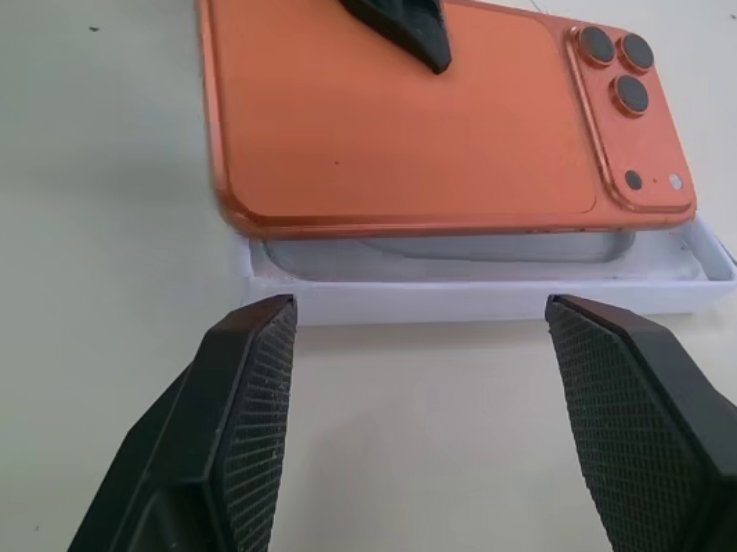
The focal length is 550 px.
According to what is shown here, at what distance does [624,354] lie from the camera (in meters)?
0.072

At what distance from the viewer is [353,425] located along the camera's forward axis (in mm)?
136

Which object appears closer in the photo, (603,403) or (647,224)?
(603,403)

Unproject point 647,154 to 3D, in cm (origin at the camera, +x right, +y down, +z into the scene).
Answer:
(9.8, -4.3, 18.9)

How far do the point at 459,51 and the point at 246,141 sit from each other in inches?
3.15

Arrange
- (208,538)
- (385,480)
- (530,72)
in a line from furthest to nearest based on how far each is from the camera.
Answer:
(530,72) > (385,480) > (208,538)

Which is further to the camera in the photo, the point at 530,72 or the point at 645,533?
the point at 530,72

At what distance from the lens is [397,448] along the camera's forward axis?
0.135m

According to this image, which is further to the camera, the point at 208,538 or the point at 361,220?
the point at 361,220

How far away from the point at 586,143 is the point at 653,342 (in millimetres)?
126

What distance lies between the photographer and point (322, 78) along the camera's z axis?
0.147 metres

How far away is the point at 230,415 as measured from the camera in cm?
6.5

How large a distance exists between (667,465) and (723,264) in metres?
0.178

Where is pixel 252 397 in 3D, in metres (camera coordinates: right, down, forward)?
(-0.015, 0.016, 0.070)

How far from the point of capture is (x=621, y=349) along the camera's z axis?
0.073 meters

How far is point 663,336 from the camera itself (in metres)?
0.074

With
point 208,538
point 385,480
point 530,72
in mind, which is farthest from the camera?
point 530,72

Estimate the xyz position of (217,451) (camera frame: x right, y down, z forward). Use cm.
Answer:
(-1.7, 1.9, 6.0)

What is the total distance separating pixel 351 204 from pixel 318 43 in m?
0.049

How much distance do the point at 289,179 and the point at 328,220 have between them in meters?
0.014

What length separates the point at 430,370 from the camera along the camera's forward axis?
0.505 feet

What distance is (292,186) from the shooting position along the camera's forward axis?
0.132 metres
